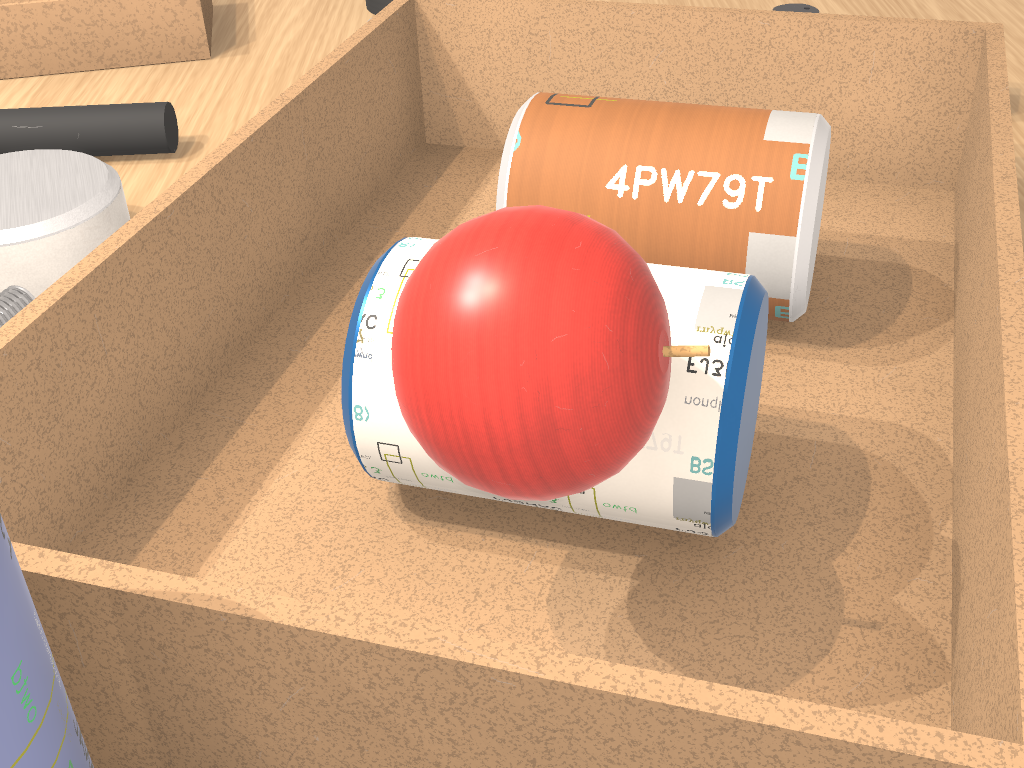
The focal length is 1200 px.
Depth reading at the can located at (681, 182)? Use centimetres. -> 40.4cm
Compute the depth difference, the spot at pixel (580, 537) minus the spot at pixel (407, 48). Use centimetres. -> -19.9cm
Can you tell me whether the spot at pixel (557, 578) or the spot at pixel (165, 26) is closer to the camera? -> the spot at pixel (557, 578)
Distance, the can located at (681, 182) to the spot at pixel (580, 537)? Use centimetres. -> 13.0cm
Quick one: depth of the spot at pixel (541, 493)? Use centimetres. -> 26.7cm
